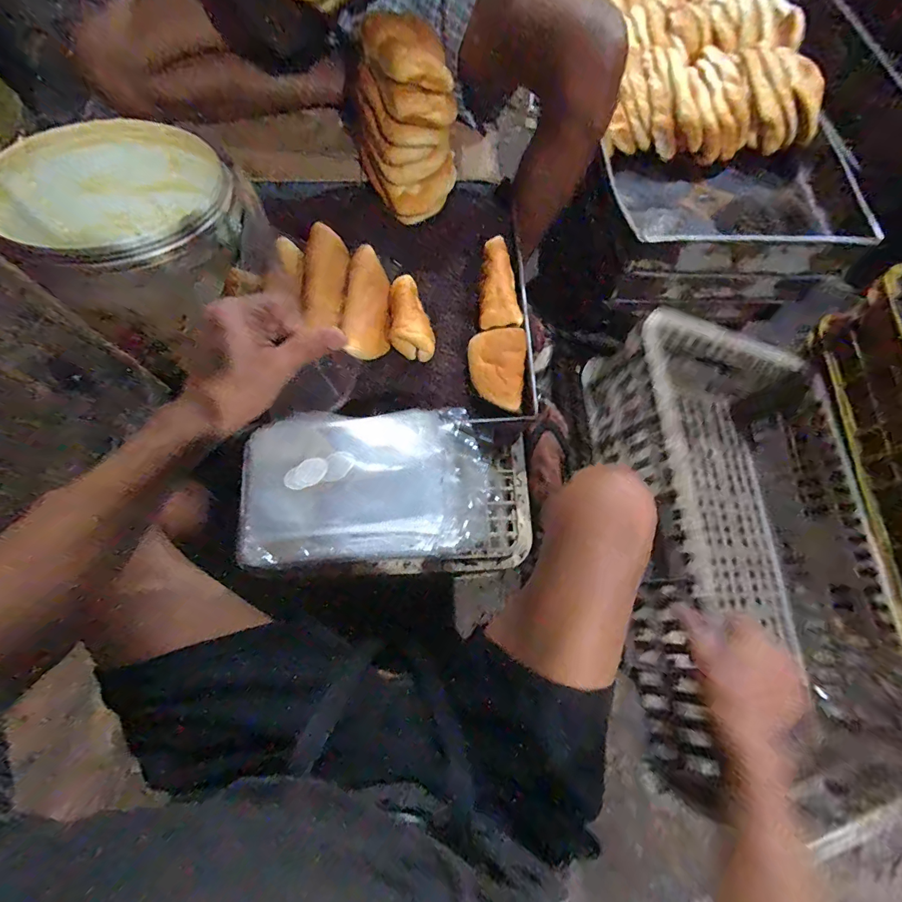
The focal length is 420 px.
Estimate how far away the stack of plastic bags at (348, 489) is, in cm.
54.6
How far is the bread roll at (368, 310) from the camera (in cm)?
57.7
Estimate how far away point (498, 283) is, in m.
0.586
